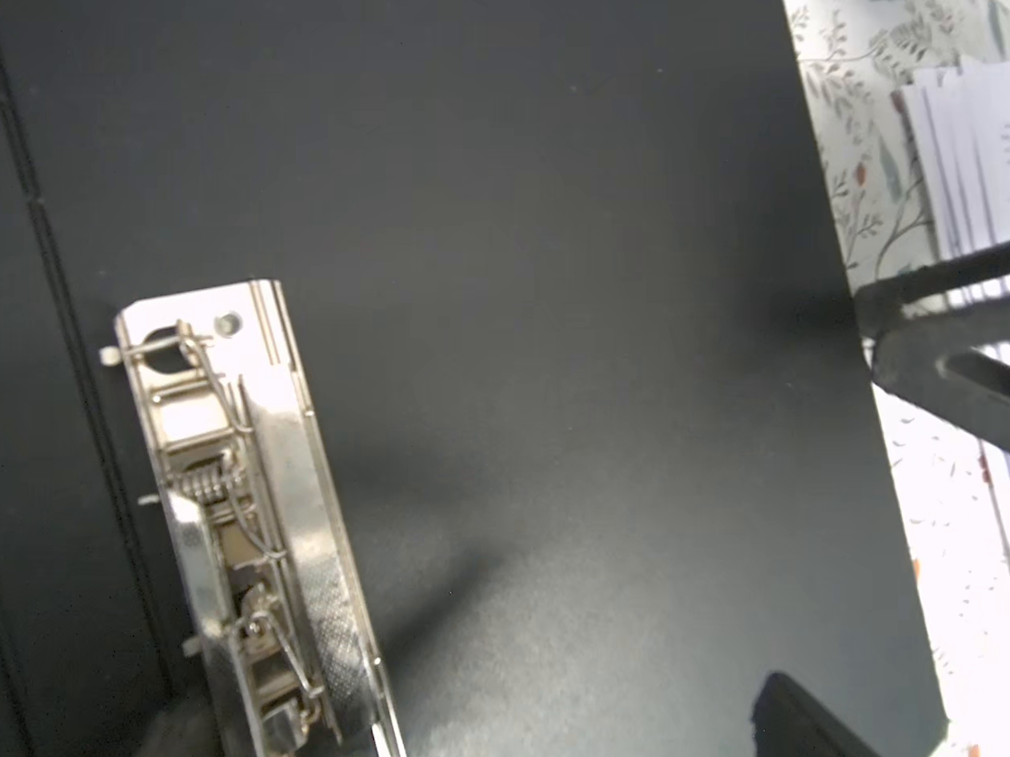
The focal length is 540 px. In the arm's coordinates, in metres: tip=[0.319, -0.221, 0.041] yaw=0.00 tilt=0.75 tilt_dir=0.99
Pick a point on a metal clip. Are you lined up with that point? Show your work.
Metal clip: pixel (209, 350)
Going straight down, the gripper lands at: (427, 665)
Gap right in the image ≈ -0.046 m
Gap up in the image ≈ 0.059 m
Image right, in the arm's axes = (cos(yaw), sin(yaw)) = (cos(0.00), sin(0.00)) = (1.000, 0.000)
Image up, in the arm's axes = (-sin(yaw), cos(yaw)) = (0.000, 1.000)
Move = gap right * image right + gap up * image up = -0.046 * (1.000, 0.000) + 0.059 * (0.000, 1.000) = (-0.046, 0.059) m
Goal = tip + move = (0.319, -0.221) + (-0.046, 0.059) = (0.273, -0.162) m
Distance to move = sqrt((-0.046)^2 + 0.059^2) = 0.075 m
Lined up (within 0.02 m)? 0.075 >= 0.02, so no
